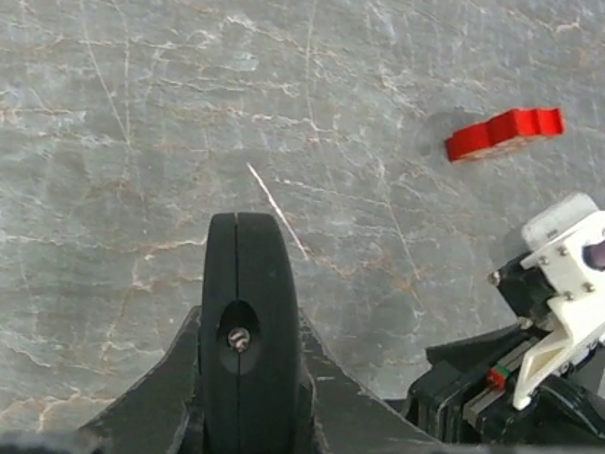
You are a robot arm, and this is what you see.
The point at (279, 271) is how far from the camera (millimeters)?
92

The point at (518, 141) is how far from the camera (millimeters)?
433

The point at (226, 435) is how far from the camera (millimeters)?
89

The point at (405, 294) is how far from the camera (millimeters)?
429

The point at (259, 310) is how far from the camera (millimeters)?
90

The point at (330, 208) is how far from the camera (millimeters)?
410

